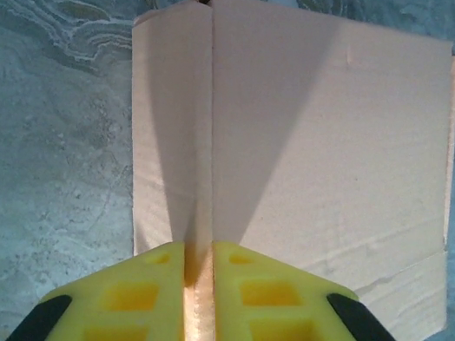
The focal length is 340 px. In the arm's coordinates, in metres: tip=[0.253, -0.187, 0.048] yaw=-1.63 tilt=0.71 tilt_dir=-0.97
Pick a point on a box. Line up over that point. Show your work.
Box: pixel (318, 141)
Spot straight below the gripper: (151, 233)
Offset right in the image ≈ 0.045 m
Offset up in the image ≈ 0.032 m
Image right, in the arm's axes = (cos(yaw), sin(yaw)) = (cos(-1.63), sin(-1.63)) = (-0.059, -0.998)
Image up, in the arm's axes = (-sin(yaw), cos(yaw)) = (0.998, -0.059)
Move = offset right × image right + offset up × image up = 0.045 × (-0.059, -0.998) + 0.032 × (0.998, -0.059) = (0.029, -0.047) m
Goal = tip + move = (0.253, -0.187) + (0.029, -0.047) = (0.282, -0.234) m
Distance to move = √(0.029² + (-0.047)²) = 0.055 m
Lined up before moving (within 0.02 m)? 0.055 ≥ 0.02, so no
